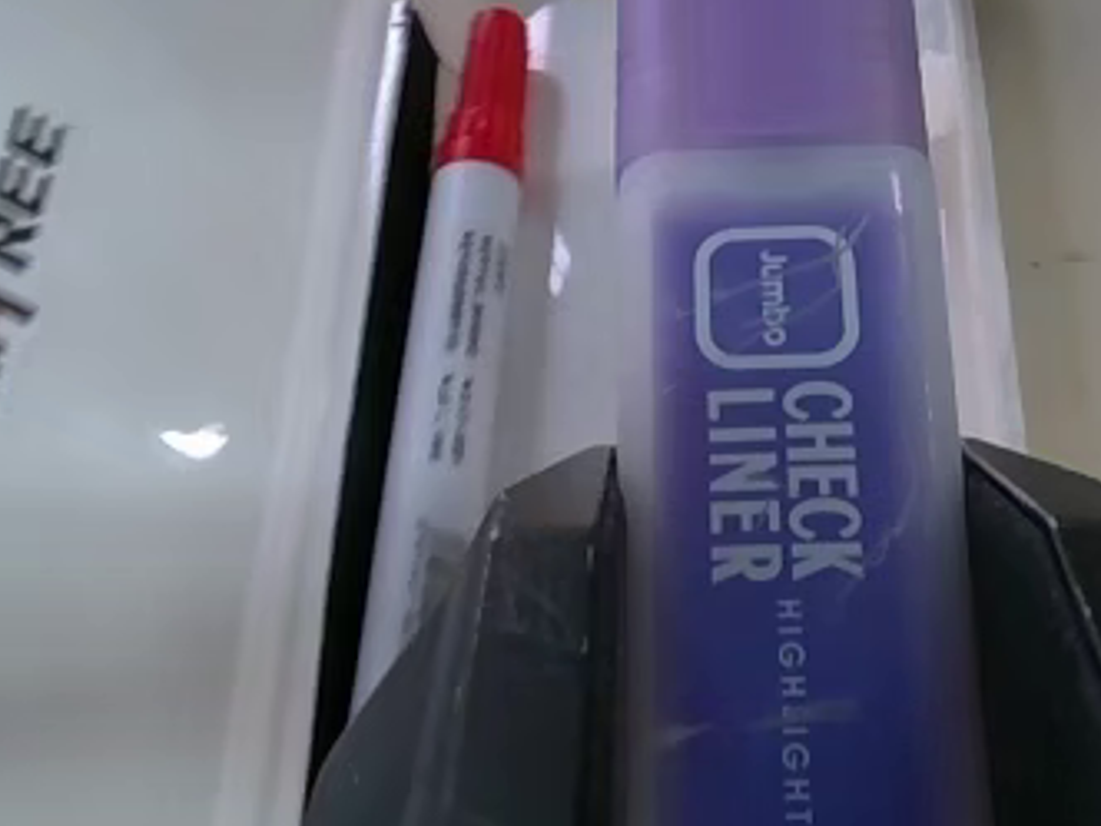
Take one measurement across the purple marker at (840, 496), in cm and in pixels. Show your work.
Physical size ≈ 2.2 cm
Edges: (627, 498), (958, 496)
Apparent size = sqrt((958 - 627)^2 + (498 - 496)^2) = 331 px
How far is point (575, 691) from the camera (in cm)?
6.9
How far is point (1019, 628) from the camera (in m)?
0.078
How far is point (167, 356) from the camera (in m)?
0.181
